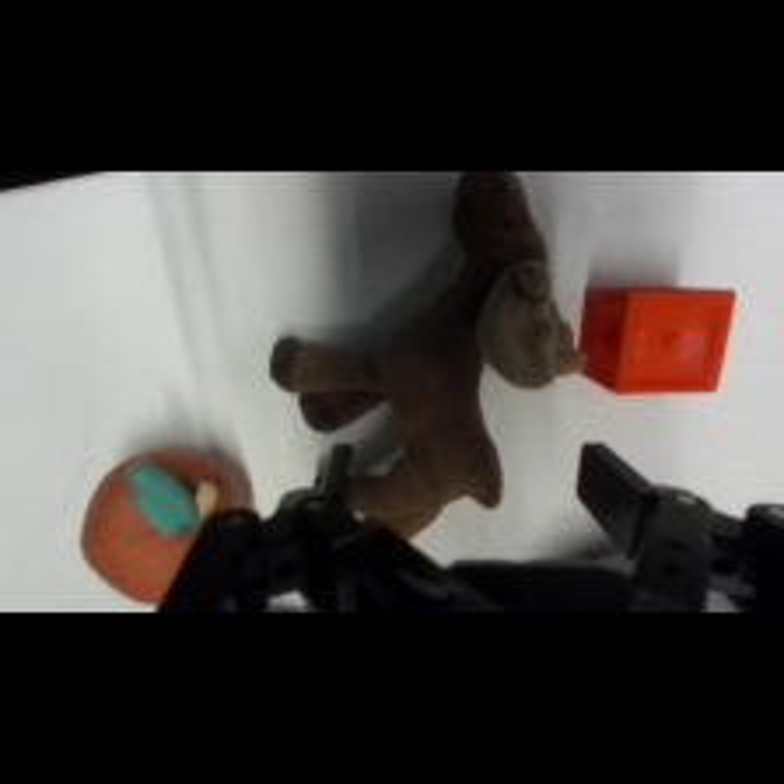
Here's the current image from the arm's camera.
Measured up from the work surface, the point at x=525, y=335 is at 75 millimeters.
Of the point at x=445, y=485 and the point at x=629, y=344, the point at x=445, y=485 is higher.
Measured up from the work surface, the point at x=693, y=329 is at 45 millimeters.
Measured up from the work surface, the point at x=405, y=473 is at 58 millimeters.
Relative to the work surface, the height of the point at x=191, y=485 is 50 millimeters.
